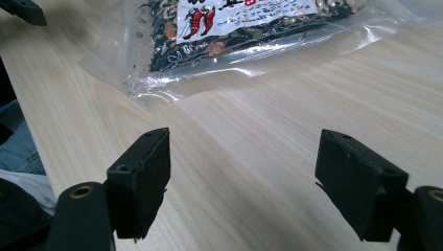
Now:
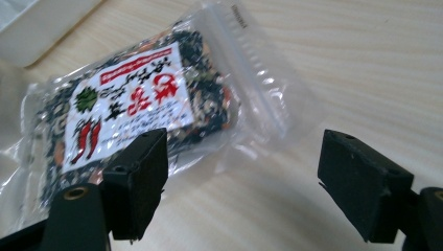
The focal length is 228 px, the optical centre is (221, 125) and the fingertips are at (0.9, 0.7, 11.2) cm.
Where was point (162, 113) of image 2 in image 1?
[284, 3]
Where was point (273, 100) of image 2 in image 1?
out of view
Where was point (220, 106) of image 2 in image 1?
[345, 2]
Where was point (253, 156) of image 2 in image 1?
[391, 31]
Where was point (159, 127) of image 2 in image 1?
[282, 13]
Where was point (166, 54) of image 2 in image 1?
out of view
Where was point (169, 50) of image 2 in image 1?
out of view
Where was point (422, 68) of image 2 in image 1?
out of view
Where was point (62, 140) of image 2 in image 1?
[172, 22]
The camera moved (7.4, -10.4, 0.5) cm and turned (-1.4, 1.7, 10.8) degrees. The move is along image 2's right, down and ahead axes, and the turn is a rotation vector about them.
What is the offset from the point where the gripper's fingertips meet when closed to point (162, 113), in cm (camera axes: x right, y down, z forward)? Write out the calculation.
In image 1: (284, 3)
Lens distortion: small
With the camera's turn undone = (284, 3) rotated by (1.4, -1.7, -10.8) degrees = (253, -13)
Disparity in y = -13 - 113 = -126 px
Pixels from centre = -13 - 125 = -138 px
Depth = (focal length * move down - pixels from centre * move ahead) / disparity = (228 * (-10.4) - (-138) * 0.5) / (-126) = (-2371.2 - (-69)) / (-126) = -2302.2 / (-126) = 18.3 cm
Right of the camera = (x - centre x) * depth / focal length = (162 - 221) * 18.3 / 228 = -4.7 cm
Down from the camera = (y - centre y) * depth / focal length = (113 - 125) * 18.3 / 228 = -1.0 cm
From the fingertips = (right, down, depth) - fingertips = (-4.7, -1.0, 18.3) - (0.9, 0.7, 11.2) = (-5.6, -1.7, 7.1) cm
Between the fingers? no
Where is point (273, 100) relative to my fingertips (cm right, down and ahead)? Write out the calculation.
In image 1: out of view, so can't triangulate
Depth by eye ~ 17.2 cm
Right of the camera = (x - centre x) * depth / focal length = (273 - 221) * 17.2 / 228 = 3.9 cm
Down from the camera = (y - centre y) * depth / focal length = (100 - 125) * 17.2 / 228 = -1.9 cm
From the fingertips = (right, down, depth) - fingertips = (3.9, -1.9, 17.2) - (0.9, 0.7, 11.2) = (3.0, -2.6, 6.0) cm
Between the fingers? no
